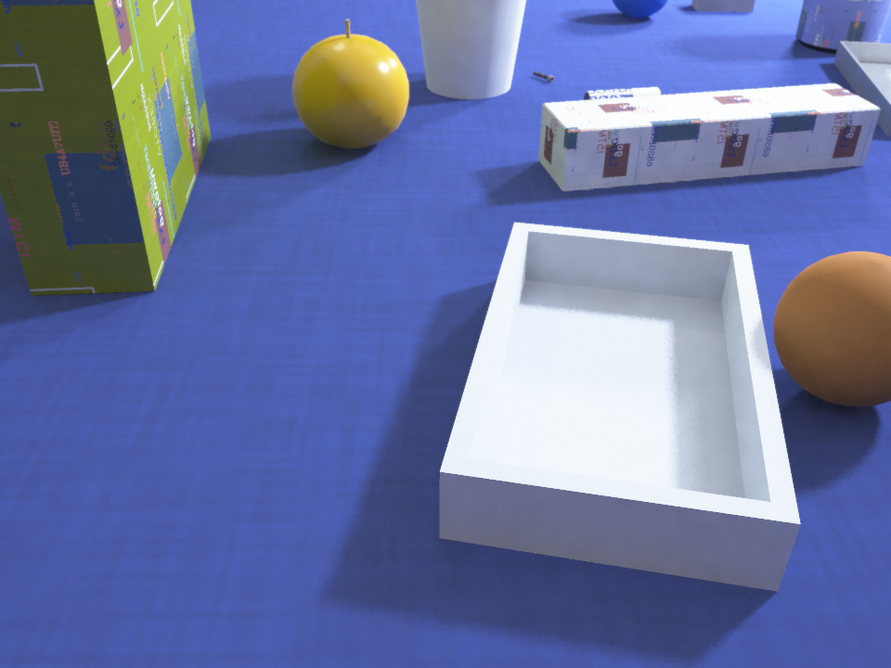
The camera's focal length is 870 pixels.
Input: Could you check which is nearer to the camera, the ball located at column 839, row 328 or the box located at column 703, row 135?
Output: the ball
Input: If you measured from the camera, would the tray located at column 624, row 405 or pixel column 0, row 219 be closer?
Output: the tray located at column 624, row 405
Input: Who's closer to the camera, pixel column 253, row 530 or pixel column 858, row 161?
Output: pixel column 253, row 530
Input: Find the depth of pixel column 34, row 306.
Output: about 38.0 centimetres
